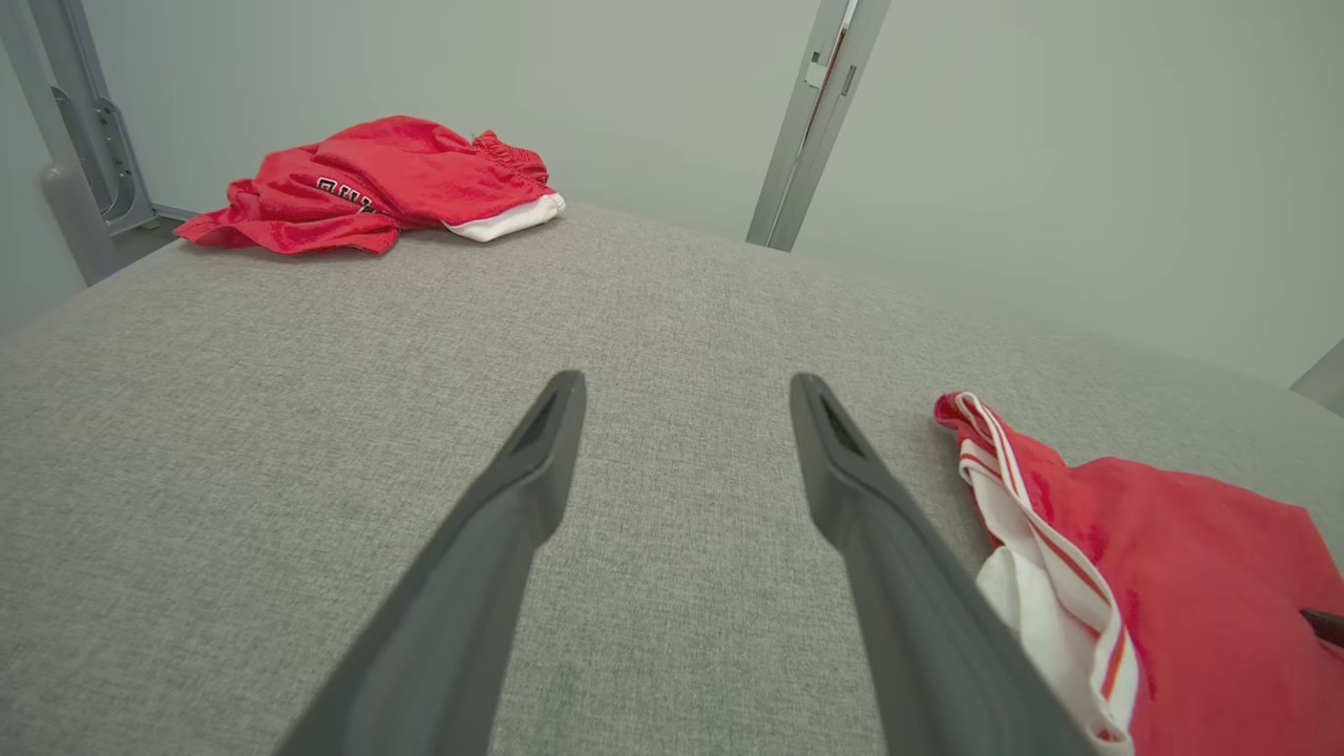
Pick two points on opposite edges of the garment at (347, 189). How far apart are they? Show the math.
True size ~ 23.3 cm
Edges: (229, 203), (544, 166)
Size in the image = sqrt((544 - 229)**2 + (203 - 166)**2) = 317 px
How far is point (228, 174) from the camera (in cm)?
76.7
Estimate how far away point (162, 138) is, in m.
0.741
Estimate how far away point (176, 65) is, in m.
0.680
